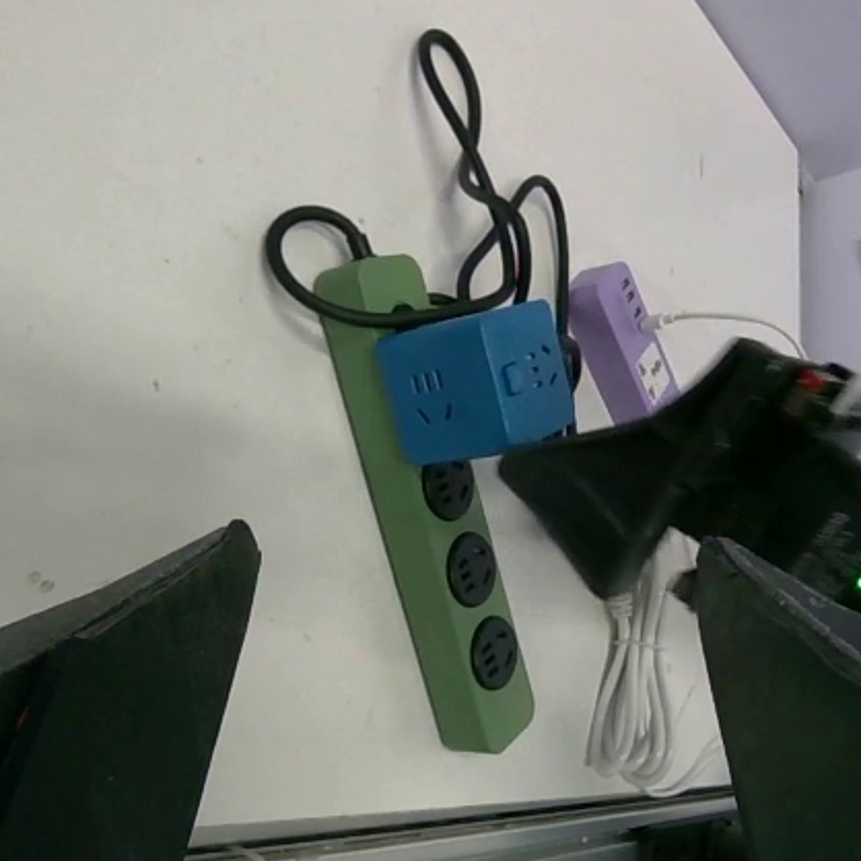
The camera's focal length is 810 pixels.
- A graduated filter darkens the photo progressively toward its bottom edge. Which of the plug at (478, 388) or the green power strip gets darkened more?
= the green power strip
- In top-left-origin pixel coordinates, is the y of the plug minus the y of the green power strip positive or negative?
= negative
